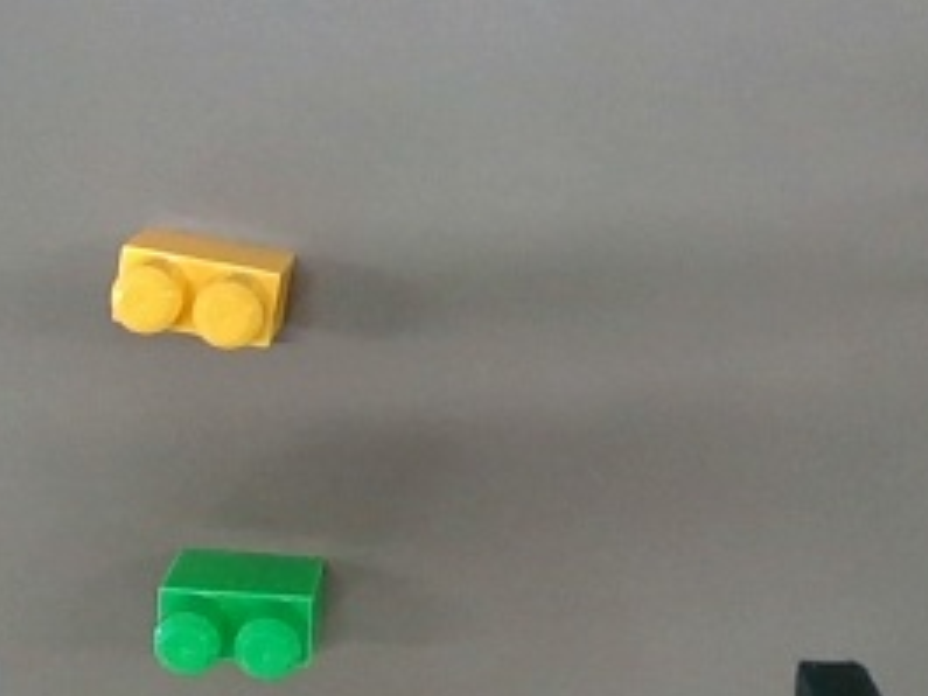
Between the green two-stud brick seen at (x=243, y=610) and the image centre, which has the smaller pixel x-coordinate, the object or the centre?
the object
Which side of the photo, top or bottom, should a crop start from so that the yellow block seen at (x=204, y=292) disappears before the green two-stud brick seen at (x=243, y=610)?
top
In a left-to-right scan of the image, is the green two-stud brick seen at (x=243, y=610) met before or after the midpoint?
before
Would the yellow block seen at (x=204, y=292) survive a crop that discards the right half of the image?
yes
